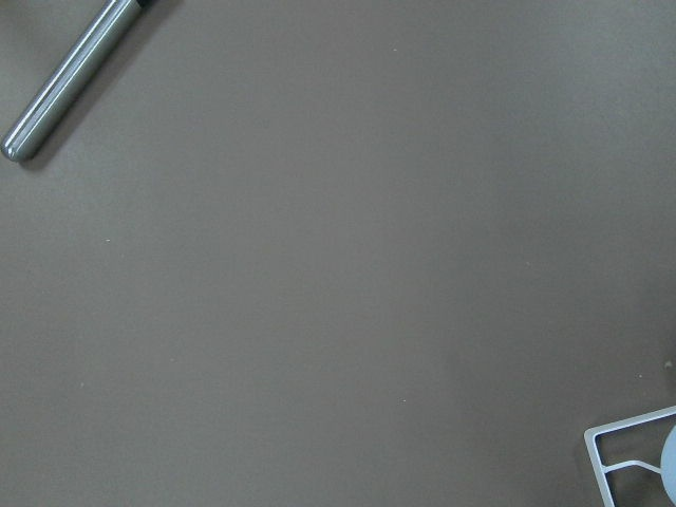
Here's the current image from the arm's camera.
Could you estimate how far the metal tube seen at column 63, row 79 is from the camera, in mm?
416 mm

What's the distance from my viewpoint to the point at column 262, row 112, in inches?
16.7 in

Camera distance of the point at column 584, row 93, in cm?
41.8 cm

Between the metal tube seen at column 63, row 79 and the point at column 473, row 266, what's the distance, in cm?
37.7 cm

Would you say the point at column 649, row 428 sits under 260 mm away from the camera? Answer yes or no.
no

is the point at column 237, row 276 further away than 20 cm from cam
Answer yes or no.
yes

